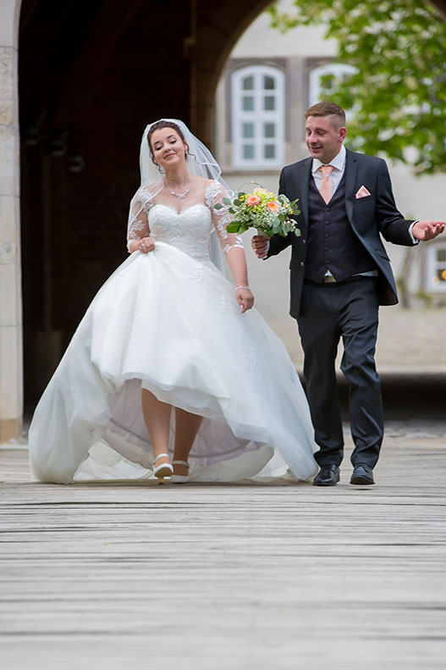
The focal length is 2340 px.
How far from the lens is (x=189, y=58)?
94.2 ft

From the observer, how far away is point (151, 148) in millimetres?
11345

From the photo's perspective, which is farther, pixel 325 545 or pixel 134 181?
pixel 134 181

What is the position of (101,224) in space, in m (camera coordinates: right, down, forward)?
(-1.54, -1.40, 29.56)

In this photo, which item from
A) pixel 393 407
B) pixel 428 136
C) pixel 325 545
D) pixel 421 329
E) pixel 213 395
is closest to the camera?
pixel 325 545

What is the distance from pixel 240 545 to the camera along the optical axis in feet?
26.2

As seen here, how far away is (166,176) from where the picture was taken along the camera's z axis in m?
11.4

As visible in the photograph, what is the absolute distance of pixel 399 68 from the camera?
124 ft

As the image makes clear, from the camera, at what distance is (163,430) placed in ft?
35.5

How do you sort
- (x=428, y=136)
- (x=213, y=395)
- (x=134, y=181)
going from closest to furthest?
(x=213, y=395)
(x=134, y=181)
(x=428, y=136)

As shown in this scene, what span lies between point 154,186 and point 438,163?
80.3 feet

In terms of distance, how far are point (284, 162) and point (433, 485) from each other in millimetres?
50934

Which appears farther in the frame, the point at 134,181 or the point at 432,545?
the point at 134,181

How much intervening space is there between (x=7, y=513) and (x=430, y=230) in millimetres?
2340

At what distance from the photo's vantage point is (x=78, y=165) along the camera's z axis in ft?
87.9

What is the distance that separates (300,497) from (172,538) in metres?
1.93

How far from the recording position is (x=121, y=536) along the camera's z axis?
8266mm

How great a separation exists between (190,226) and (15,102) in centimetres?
427

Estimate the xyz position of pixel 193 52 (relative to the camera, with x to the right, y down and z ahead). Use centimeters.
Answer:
(-37, -350, 2900)

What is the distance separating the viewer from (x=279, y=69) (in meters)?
61.4

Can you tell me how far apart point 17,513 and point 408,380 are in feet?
72.1

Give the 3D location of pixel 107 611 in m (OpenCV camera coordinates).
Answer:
(-0.31, 0.75, 6.35)

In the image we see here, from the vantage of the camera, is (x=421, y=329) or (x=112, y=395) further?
(x=421, y=329)
